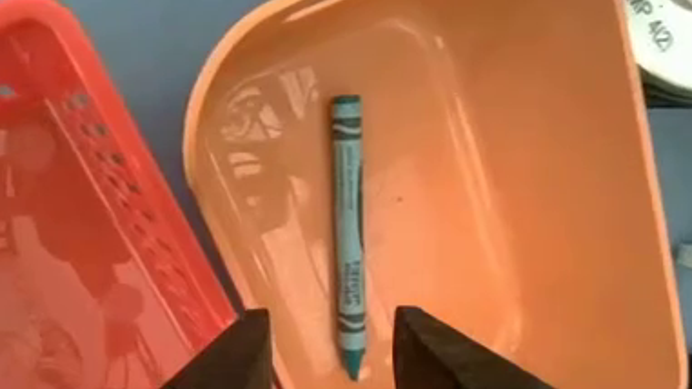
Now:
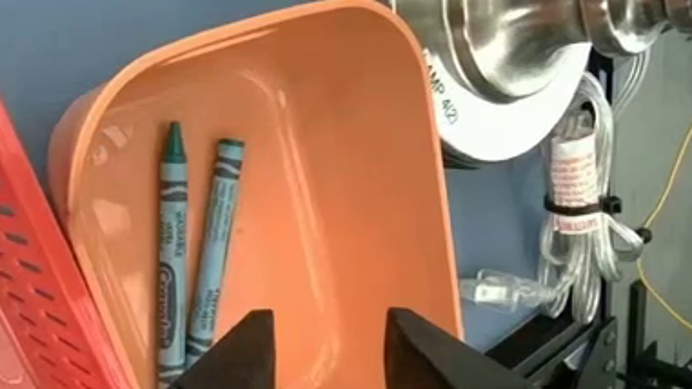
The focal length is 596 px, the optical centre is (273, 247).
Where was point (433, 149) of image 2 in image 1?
[630, 89]
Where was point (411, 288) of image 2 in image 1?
[607, 258]
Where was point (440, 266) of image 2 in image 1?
[645, 232]
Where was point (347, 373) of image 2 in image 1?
[531, 355]
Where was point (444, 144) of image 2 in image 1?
[650, 79]
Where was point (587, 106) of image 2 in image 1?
out of view
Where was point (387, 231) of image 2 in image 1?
[574, 191]
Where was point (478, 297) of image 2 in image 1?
out of view
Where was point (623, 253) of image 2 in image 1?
out of view
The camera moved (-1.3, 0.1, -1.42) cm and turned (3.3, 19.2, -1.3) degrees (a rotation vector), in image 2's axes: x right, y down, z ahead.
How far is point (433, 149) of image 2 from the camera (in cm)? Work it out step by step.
Same point in image 1: (630, 89)
Lens distortion: small
Corrected for the turn = (630, 89) rotated by (-3.3, -19.2, 1.3) degrees = (397, 148)
Parallax in x = 397 − 433 = -36 px
Pixels from centre = 397 − 273 = 124 px
Depth = (focal length × move right − pixels from centre × move ahead) ÷ parallax = (596 × (-1.3) − 124 × (-1.42)) ÷ (-36) = (-774.8 − (-176.08)) ÷ (-36) = -598.72 ÷ (-36) = 16.6 cm
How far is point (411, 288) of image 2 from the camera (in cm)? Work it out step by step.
Same point in image 1: (607, 258)
Lens distortion: small
Corrected for the turn = (607, 258) rotated by (-3.3, -19.2, 1.3) degrees = (379, 294)
Parallax in x = 379 − 411 = -32 px
Pixels from centre = 379 − 273 = 106 px
Depth = (focal length × move right − pixels from centre × move ahead) ÷ parallax = (596 × (-1.3) − 106 × (-1.42)) ÷ (-32) = (-774.8 − (-150.52)) ÷ (-32) = -624.28 ÷ (-32) = 19.5 cm
